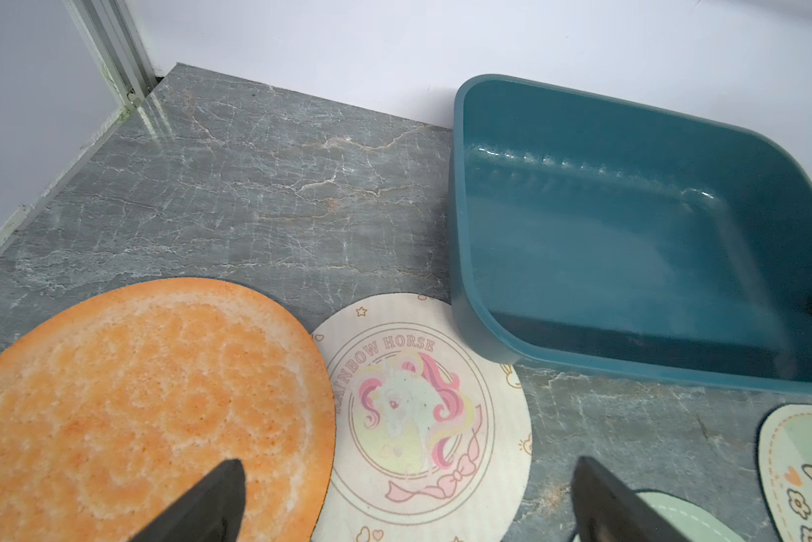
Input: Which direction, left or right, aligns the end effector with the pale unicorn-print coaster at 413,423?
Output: right
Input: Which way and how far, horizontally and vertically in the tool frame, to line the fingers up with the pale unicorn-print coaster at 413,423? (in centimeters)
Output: 1.1 cm right, 9.4 cm down
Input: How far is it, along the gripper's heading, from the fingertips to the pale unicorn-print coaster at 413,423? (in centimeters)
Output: roughly 10.4 cm
